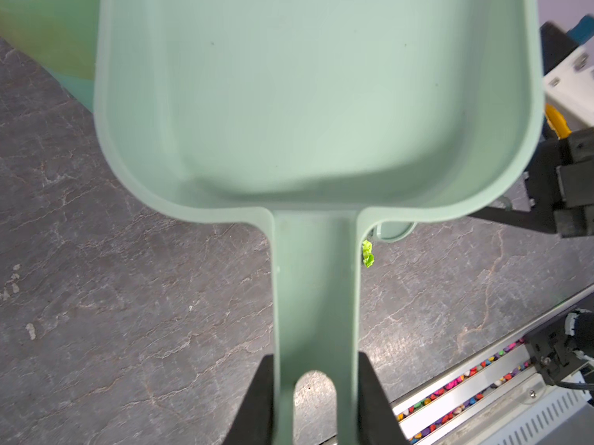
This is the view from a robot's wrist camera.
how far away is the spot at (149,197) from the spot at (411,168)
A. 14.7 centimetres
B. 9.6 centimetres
B. 9.6 centimetres
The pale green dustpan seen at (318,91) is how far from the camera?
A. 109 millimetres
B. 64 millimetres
A. 109 millimetres
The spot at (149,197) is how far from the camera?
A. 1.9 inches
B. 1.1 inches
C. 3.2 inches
C. 3.2 inches
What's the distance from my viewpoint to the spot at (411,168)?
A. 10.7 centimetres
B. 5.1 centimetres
A. 10.7 centimetres
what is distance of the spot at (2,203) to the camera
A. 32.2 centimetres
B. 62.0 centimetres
A. 32.2 centimetres
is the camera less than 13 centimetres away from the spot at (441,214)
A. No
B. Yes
B. Yes
